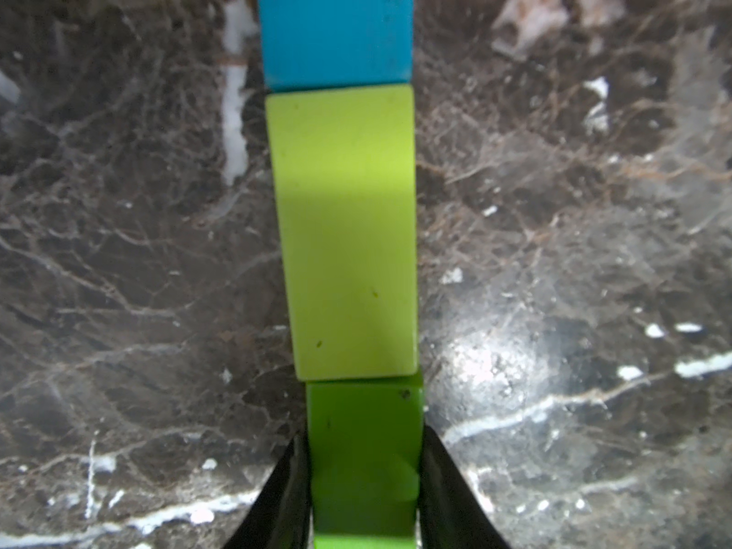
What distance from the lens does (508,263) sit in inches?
3.30

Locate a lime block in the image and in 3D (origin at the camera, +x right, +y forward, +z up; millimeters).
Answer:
[346, 228], at (-4, 67, 10)

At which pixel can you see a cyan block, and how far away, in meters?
(335, 42), 0.058 meters

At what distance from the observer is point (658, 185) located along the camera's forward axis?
0.079 meters

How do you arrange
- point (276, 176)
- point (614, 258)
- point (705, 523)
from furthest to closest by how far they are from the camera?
point (705, 523) → point (614, 258) → point (276, 176)

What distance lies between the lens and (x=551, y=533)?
106 mm

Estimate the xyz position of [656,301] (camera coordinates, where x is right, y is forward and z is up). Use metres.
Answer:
(0.080, 0.087, -0.007)

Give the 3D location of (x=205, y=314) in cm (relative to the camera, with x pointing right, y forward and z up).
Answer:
(-4.6, 8.7, -1.1)

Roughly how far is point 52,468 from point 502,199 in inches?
6.27

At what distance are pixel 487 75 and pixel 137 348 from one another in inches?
4.58

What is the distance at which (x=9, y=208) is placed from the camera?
0.258ft

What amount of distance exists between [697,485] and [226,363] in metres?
0.152

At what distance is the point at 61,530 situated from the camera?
10.6 cm

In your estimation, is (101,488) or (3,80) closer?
(3,80)

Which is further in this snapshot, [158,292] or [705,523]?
[705,523]

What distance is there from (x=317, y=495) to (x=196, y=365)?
1.91 inches

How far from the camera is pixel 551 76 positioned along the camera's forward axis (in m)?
0.073

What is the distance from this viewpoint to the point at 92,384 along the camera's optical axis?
0.092 metres

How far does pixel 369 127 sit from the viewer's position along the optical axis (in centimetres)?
6.2

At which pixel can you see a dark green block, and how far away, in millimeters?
(364,456), 81 millimeters
